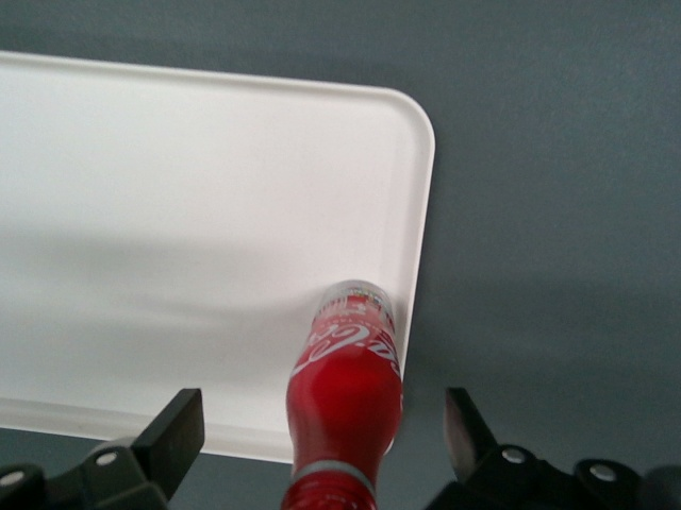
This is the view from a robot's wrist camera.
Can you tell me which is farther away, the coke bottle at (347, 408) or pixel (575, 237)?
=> Pixel (575, 237) is the more distant one.
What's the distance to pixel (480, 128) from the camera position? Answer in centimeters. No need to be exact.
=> Pixel (480, 128) sits about 27cm away.
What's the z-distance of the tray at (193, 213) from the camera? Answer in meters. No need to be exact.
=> The depth is 0.28m.
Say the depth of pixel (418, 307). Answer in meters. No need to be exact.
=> 0.29m.
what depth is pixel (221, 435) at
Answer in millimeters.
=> The camera is 314mm from pixel (221, 435).
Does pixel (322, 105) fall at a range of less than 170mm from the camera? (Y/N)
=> N
